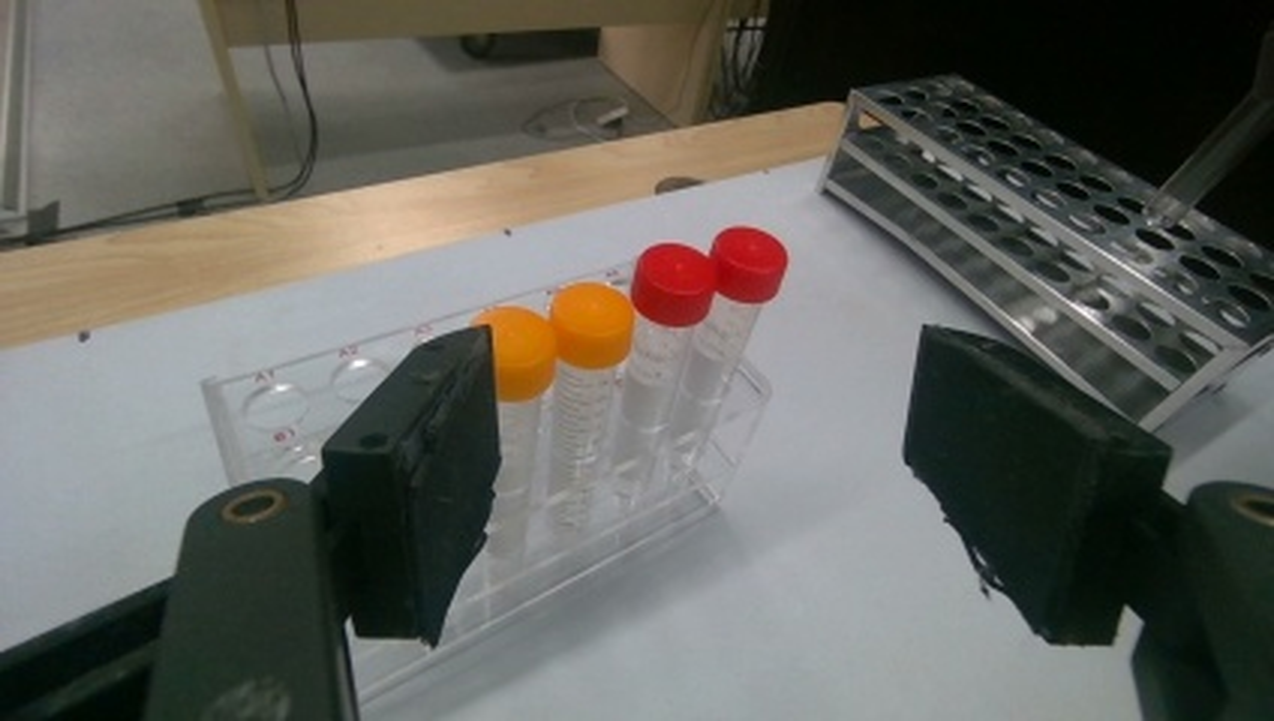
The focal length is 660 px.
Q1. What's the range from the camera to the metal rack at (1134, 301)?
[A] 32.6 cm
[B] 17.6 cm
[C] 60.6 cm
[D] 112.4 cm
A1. [A]

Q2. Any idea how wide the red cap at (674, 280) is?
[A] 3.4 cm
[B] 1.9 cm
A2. [B]

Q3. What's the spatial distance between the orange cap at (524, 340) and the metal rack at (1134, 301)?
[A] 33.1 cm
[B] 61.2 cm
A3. [A]

